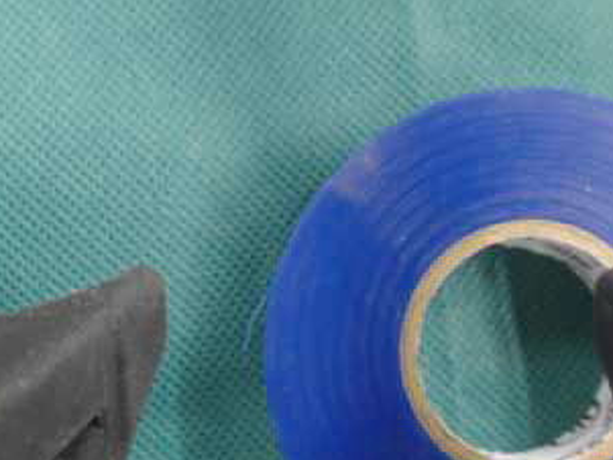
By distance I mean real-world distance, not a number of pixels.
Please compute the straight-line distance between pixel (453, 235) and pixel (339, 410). 2.9 centimetres
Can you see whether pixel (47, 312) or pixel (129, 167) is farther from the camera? Pixel (129, 167)
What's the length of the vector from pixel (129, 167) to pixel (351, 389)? 4.9 centimetres
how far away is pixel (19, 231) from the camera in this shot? 19.4 centimetres
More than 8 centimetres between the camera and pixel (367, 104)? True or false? True
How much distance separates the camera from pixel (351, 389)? 17.7 centimetres
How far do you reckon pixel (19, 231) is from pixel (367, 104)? 5.6 centimetres
